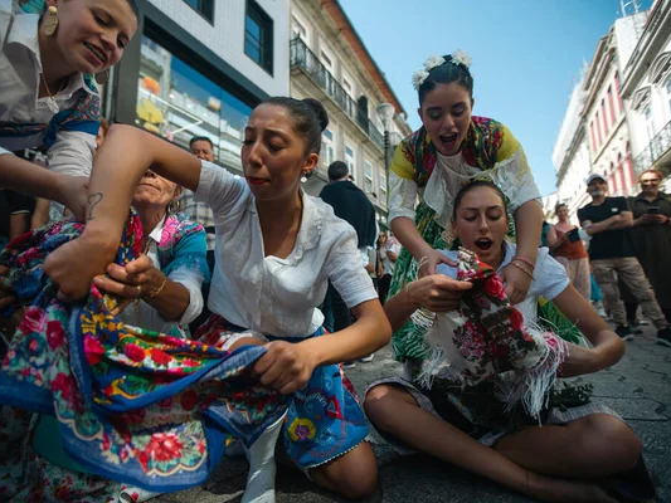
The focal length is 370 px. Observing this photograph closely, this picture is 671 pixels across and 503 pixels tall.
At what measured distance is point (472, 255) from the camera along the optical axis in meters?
1.21

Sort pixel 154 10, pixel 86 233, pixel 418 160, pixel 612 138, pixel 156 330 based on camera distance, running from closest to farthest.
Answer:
pixel 86 233, pixel 156 330, pixel 418 160, pixel 154 10, pixel 612 138

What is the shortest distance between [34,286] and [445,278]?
45.0 inches

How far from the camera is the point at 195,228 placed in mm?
1725

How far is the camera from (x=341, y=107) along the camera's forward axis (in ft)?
44.1

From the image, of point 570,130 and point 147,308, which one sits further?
point 570,130

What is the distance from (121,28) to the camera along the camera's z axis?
4.10 feet

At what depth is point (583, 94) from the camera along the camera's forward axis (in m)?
28.1

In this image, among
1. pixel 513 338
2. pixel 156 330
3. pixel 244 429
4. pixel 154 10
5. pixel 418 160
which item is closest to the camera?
pixel 244 429

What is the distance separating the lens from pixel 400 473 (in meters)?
1.38

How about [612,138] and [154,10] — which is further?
[612,138]

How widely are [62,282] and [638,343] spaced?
16.2ft

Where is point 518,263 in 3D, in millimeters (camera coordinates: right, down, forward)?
(719, 47, 1479)

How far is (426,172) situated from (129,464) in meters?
1.71

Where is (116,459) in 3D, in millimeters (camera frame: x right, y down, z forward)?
(-463, 440, 770)

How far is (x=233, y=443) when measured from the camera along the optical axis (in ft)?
5.02

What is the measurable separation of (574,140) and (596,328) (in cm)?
3605

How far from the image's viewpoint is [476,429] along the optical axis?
140cm

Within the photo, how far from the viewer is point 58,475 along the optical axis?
963mm

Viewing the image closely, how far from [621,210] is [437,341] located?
4.31 m

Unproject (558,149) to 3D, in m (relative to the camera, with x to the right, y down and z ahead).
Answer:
(25.38, -11.71, 42.90)

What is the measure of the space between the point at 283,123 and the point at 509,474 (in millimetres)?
1392

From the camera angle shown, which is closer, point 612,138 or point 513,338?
point 513,338
